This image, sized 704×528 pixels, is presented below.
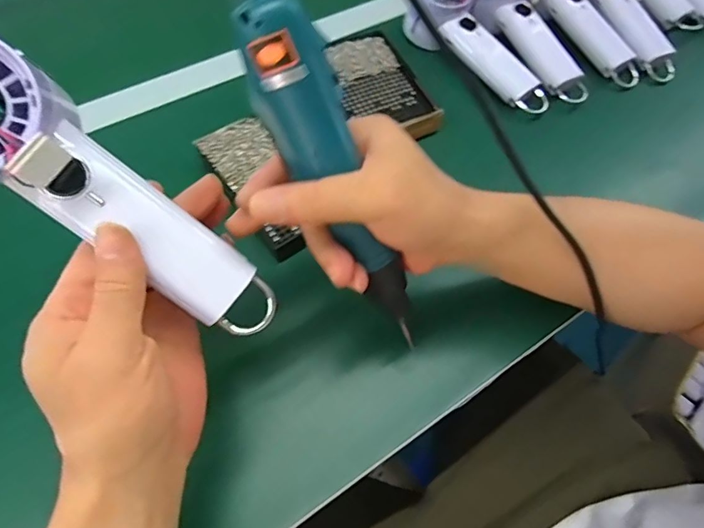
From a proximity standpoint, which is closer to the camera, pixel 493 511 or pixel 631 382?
pixel 493 511

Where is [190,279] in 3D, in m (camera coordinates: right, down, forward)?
(-0.084, 0.007, 0.246)

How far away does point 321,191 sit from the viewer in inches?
9.16

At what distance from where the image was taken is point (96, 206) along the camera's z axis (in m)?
0.229

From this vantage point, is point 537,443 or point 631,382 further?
point 631,382

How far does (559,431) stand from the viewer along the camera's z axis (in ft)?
1.714

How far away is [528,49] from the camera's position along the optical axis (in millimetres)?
510

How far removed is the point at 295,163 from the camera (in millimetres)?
248

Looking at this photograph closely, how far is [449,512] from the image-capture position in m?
0.463

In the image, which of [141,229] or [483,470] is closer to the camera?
[141,229]

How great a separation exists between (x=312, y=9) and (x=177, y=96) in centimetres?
126.8

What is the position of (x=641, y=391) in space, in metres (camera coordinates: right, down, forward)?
(0.446, 0.195, 0.692)

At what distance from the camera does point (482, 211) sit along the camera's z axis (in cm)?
26.4

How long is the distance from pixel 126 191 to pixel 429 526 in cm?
40.7

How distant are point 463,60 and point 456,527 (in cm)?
48.2

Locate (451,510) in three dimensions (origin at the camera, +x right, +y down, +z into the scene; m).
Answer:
(0.100, 0.246, 0.464)

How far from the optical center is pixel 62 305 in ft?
0.770

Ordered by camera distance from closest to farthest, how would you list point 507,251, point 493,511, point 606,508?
point 507,251
point 606,508
point 493,511

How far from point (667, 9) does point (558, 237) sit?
0.479 m

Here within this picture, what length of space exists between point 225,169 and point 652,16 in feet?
1.738

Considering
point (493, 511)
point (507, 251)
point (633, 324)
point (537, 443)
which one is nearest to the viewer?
point (507, 251)

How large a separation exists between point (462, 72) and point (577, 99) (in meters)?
0.130

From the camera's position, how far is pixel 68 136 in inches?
9.13
